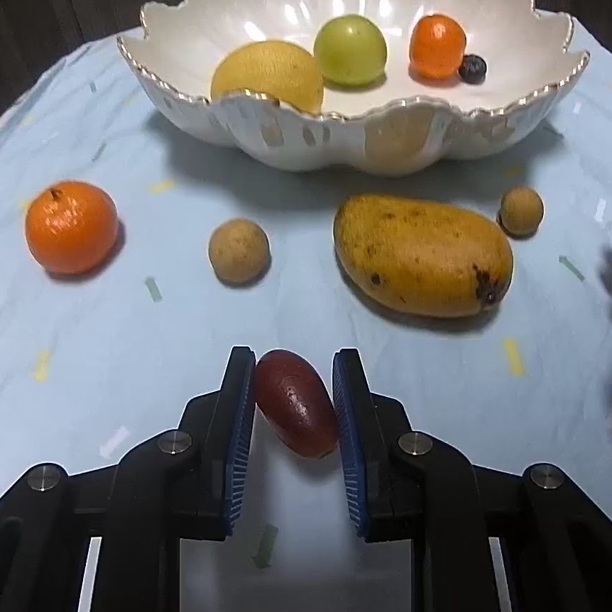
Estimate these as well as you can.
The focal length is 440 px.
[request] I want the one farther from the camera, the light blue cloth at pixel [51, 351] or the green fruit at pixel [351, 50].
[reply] the green fruit
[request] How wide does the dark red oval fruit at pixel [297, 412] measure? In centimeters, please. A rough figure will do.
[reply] about 2 centimeters
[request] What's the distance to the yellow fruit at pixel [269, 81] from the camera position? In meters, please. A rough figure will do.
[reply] about 0.20 meters
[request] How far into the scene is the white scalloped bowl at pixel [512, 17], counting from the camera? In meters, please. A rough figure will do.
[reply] about 0.26 meters
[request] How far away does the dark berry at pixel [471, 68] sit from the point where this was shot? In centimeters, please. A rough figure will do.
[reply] about 26 centimeters
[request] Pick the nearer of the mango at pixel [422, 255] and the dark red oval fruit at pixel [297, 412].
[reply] the dark red oval fruit
